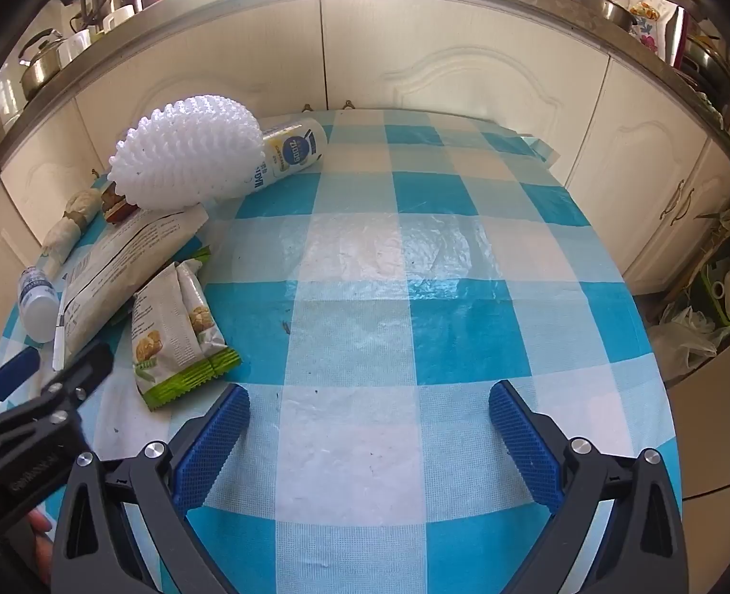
Q: Please estimate how far the spot at pixel (x=506, y=486) lies from the spot at pixel (x=506, y=437). (in metres) No need to be exact.
A: Looks like 0.02 m.
Q: Estimate the real-world distance between the spot at pixel (x=272, y=192) and the spot at pixel (x=362, y=319). (in metres) No need to be exact.
A: I get 0.13 m.
Q: So how far away from us is the spot at pixel (x=506, y=437) in this picture? (in metres) No need to be exact.
A: 0.09 m or so.
Q: The spot at pixel (x=362, y=319) and the spot at pixel (x=506, y=486): which is further from the camera?
A: The spot at pixel (x=362, y=319) lies farther out.
Q: Find the distance between the spot at pixel (x=272, y=192) and the camera. (in metres) No need to be exact.
A: That's 0.20 m.
Q: Less than 0.6 m from the camera: is that where the spot at pixel (x=464, y=108) is? Write 1 for yes and 0 for no.
A: 1
Q: Could you estimate how far the spot at pixel (x=284, y=220) is from the camera? (in metres) No need to be exact.
A: The camera is 0.18 m from the spot at pixel (x=284, y=220).
Q: Check: the spot at pixel (x=323, y=343) nearer than 0.05 m to camera? Write 1 for yes and 0 for no.
A: 0
